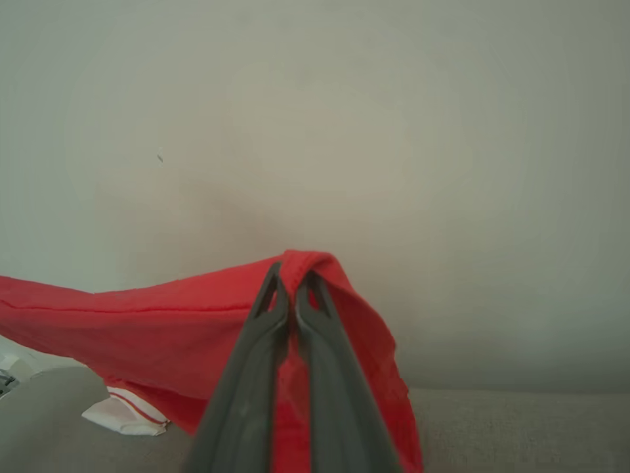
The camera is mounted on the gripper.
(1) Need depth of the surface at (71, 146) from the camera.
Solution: 13.2 in.
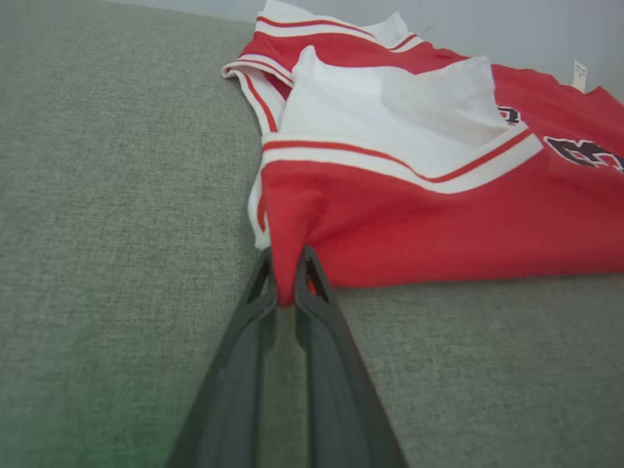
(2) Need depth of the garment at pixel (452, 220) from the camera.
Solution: 5.4 in.
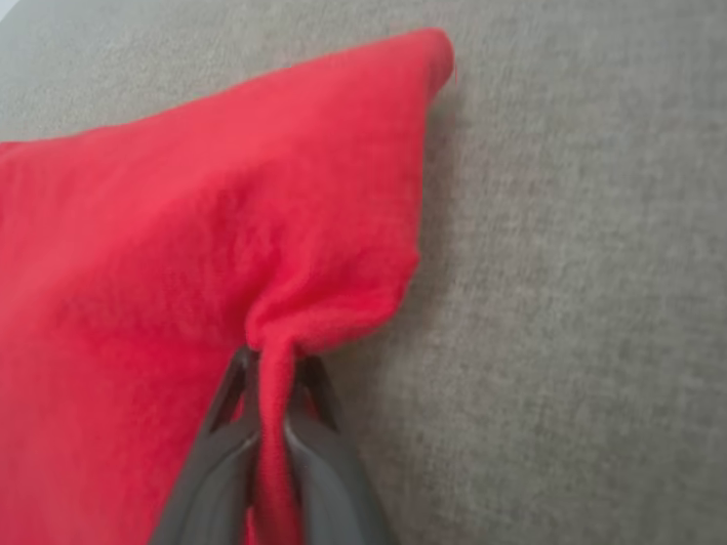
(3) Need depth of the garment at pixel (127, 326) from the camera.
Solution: 4.4 in.
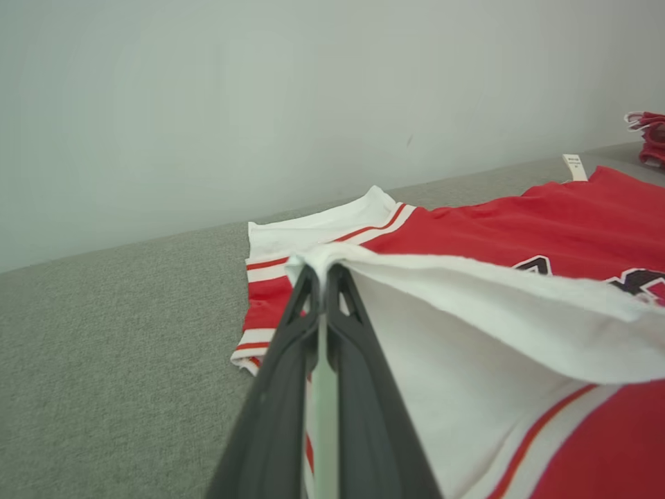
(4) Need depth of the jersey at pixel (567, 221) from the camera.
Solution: 10.8 in.
